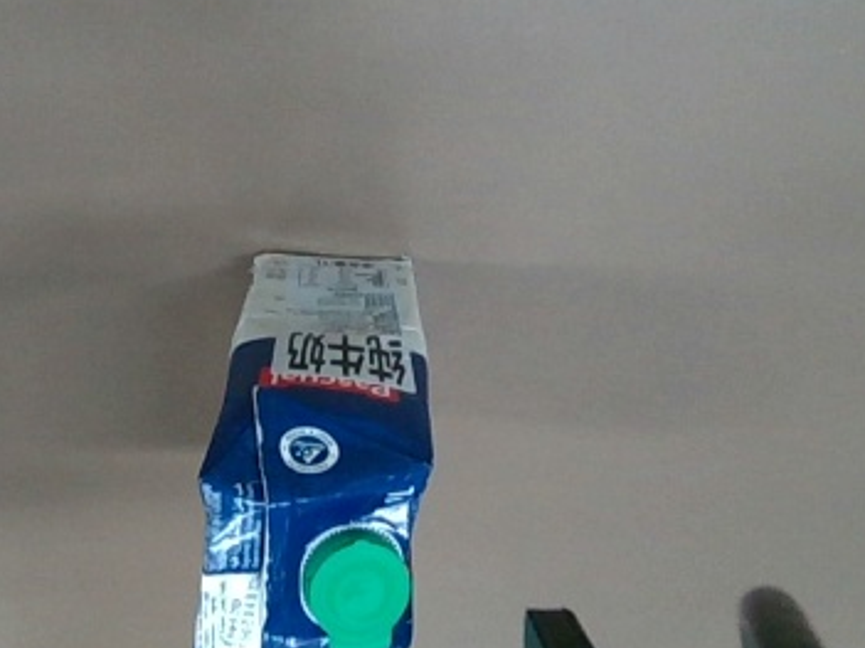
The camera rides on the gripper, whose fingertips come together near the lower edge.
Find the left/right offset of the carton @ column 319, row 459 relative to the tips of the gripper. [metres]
0.016 to the right
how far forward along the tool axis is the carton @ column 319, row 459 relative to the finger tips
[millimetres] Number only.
121
